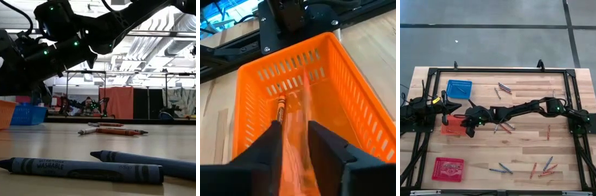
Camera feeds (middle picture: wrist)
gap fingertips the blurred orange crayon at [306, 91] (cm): 11.3
